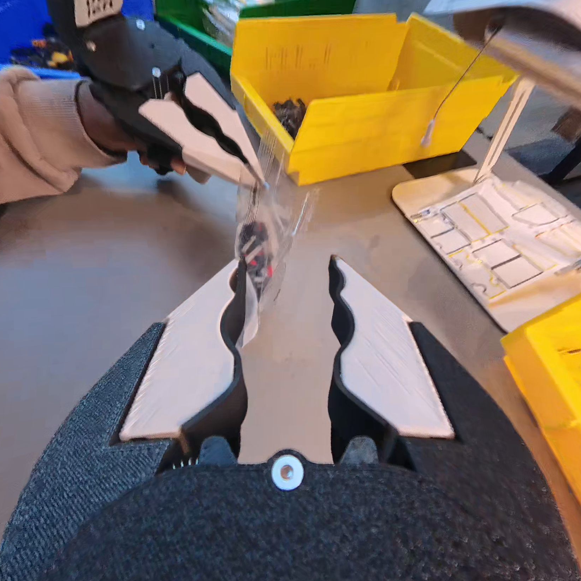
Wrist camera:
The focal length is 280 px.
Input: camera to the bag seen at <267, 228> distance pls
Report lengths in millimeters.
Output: 211 millimeters
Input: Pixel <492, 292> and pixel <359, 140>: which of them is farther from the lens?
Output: pixel <359, 140>
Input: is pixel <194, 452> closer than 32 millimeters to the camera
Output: nope
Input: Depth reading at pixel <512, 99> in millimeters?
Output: 254 millimeters
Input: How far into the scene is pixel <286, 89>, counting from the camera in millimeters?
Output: 428 millimeters
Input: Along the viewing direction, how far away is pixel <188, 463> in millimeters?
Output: 67 millimeters
